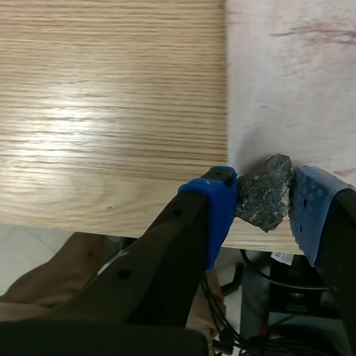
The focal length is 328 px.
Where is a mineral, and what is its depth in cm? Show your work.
Location: (265, 188)
Opposite edges: (238, 189), (288, 195)
Size in the image = √((288 − 238)² + (195 − 189)²) = 50 px
Real size ≈ 2.2 cm
Distance from the camera = focal length × real size ÷ size in the image = 328 × 2.2 ÷ 50 = 14.4 cm
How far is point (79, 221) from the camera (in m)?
0.166
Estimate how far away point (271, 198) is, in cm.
14.3
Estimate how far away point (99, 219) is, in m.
0.164
